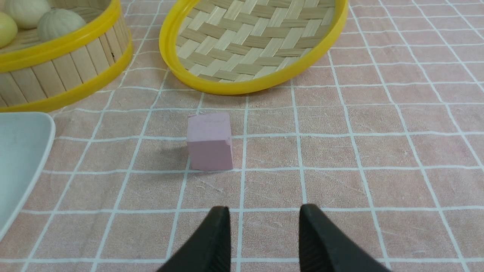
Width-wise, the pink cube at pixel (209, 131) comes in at 34 mm.
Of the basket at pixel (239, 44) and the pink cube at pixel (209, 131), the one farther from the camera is the basket.
